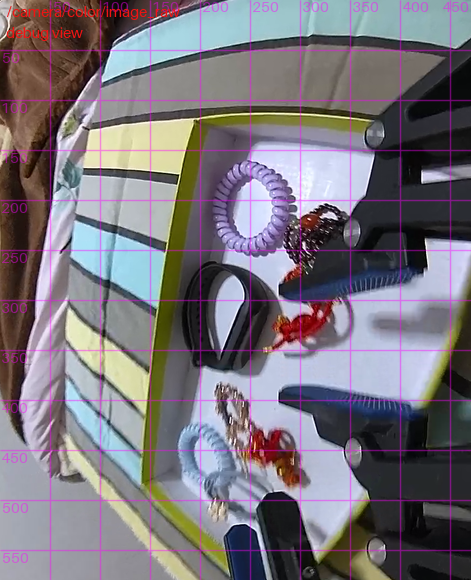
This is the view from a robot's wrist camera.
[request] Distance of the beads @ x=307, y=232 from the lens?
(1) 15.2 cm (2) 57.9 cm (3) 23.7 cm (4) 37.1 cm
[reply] (1) 15.2 cm
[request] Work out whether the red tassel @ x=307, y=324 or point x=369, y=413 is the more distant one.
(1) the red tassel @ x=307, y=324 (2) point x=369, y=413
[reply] (1) the red tassel @ x=307, y=324
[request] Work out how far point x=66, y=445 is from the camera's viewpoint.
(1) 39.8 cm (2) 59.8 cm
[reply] (2) 59.8 cm
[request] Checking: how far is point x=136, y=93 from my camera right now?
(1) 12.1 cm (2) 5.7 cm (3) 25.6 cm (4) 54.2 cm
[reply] (3) 25.6 cm
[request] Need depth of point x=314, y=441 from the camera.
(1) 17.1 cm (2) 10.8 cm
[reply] (1) 17.1 cm
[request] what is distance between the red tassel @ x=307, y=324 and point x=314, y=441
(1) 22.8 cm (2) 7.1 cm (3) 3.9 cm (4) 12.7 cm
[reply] (2) 7.1 cm
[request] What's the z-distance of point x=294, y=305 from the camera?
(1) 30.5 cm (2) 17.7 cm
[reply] (2) 17.7 cm
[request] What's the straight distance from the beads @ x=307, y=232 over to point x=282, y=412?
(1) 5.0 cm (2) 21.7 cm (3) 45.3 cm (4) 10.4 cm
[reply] (4) 10.4 cm
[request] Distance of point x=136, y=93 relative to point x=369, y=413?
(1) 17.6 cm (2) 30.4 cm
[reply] (2) 30.4 cm
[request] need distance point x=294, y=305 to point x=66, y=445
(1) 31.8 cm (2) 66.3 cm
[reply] (2) 66.3 cm
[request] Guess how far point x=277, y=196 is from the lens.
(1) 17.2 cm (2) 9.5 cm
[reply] (1) 17.2 cm
